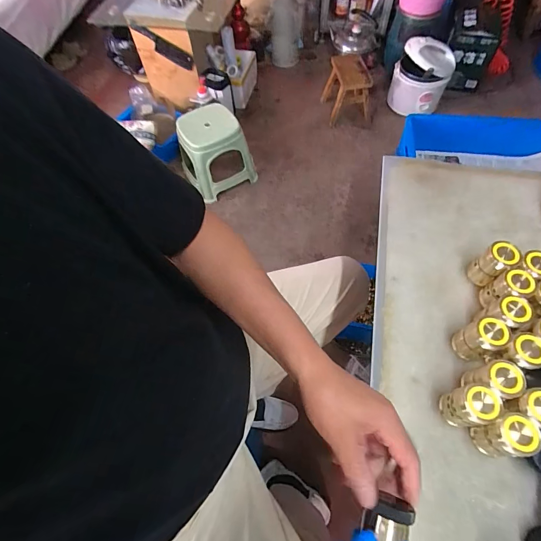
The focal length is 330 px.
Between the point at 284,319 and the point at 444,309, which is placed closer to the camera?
the point at 284,319

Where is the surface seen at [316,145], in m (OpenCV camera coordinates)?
(0.244, -0.666, 1.762)

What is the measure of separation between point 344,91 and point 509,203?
146.5cm

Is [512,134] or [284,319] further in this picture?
[512,134]

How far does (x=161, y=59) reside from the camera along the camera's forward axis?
1.528m

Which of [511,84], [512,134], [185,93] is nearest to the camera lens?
[512,134]

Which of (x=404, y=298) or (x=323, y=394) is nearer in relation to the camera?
(x=323, y=394)

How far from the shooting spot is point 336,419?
0.300 meters

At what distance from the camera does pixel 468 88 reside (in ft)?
6.134

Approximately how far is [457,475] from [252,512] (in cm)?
30.1

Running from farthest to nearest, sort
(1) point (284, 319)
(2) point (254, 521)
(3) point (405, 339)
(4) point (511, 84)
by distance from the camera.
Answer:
(4) point (511, 84) → (2) point (254, 521) → (3) point (405, 339) → (1) point (284, 319)

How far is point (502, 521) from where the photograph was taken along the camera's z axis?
1.123 feet

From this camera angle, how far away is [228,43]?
1680mm

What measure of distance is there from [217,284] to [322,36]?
222.8cm

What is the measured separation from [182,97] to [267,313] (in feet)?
5.361

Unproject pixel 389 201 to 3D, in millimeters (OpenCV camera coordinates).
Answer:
(198, -115, 553)

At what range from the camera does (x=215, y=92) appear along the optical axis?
1629 millimetres

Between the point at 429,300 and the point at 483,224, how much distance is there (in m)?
0.165

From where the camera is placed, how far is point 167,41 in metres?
1.444

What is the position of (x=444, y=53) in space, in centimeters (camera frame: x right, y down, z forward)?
(83.9, -104.4, 159.4)

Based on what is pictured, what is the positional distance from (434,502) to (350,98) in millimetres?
1842

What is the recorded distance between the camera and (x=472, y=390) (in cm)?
34.6

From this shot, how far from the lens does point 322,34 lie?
2.037 m
